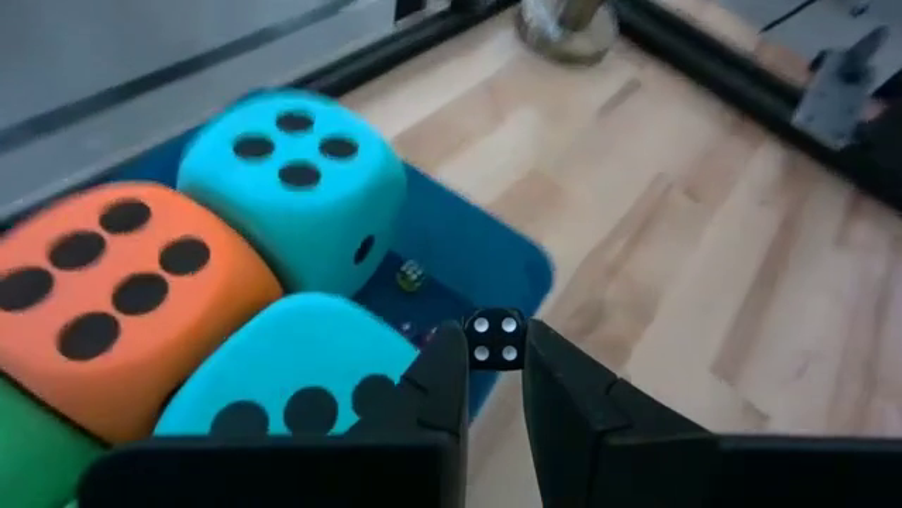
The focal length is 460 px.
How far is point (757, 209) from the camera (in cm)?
37.4
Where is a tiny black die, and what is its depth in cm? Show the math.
Pixel: (493, 339)
Edge pixels: (494, 308), (494, 370)
Apparent size = 370 - 308 = 62 px
Real size: about 1.4 cm
Depth = focal length * real size / apparent size = 460 * 1.4 / 62 = 10.4 cm
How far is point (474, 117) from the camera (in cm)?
36.3
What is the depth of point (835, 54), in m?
0.488
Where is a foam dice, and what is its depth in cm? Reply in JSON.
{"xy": [298, 175], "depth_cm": 19.0}
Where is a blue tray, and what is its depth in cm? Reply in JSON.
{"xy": [486, 261], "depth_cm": 24.4}
